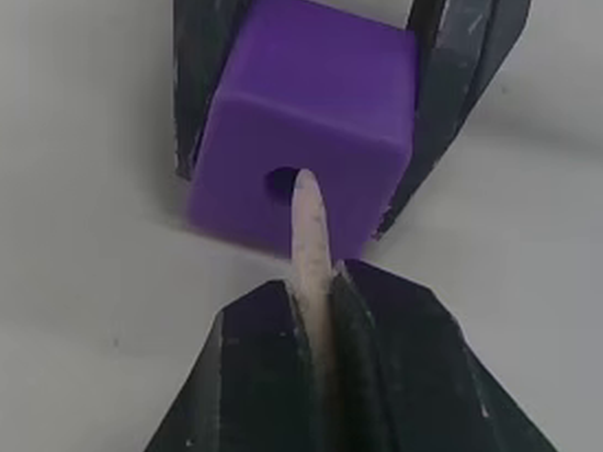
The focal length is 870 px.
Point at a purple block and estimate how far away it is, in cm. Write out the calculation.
Pixel: (314, 93)
Opposite edges: (212, 102), (407, 162)
Size in pixels = sqrt((407 - 212)^2 + (162 - 102)^2) = 204 px
Actual size: about 2.9 cm
Distance = focal length * actual size / size in pixels = 870 * 2.9 / 204 = 12.4 cm
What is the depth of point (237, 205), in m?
0.14
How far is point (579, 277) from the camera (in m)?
0.15
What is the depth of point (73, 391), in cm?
11.7
